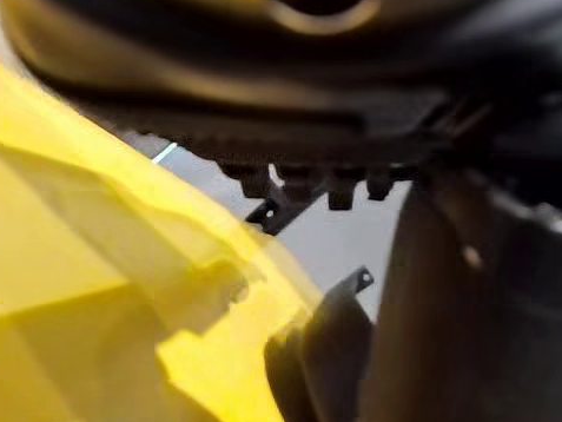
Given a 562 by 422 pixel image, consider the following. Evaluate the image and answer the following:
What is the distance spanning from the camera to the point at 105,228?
14.0 centimetres

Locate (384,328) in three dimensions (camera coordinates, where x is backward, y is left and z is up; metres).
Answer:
(-0.063, -0.019, -0.022)

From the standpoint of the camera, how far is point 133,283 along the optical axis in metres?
0.119

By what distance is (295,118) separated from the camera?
5.2cm

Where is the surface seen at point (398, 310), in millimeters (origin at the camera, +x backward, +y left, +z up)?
(-58, -20, -17)

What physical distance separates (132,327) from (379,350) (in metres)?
0.070

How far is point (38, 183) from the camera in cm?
13.7

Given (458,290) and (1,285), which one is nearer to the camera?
(458,290)

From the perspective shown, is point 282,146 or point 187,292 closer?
point 282,146

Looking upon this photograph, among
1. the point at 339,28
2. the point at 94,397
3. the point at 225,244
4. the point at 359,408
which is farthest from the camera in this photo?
the point at 225,244

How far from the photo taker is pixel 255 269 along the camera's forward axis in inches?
9.50

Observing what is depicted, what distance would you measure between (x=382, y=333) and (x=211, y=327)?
8.5 cm

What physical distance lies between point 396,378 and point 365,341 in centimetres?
7.4

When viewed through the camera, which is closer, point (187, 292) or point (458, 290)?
point (458, 290)

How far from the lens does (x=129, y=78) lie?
0.052 m

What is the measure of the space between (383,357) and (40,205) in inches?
4.75

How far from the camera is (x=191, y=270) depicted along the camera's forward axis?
0.156m

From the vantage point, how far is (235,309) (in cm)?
16.3

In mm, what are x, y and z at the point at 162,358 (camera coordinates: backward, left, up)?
(-98, 32, -40)

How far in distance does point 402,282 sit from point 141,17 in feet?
0.173

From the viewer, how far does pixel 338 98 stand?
0.047 meters

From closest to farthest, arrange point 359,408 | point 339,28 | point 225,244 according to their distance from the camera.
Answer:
point 339,28
point 359,408
point 225,244

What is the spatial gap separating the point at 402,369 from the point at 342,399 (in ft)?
0.242
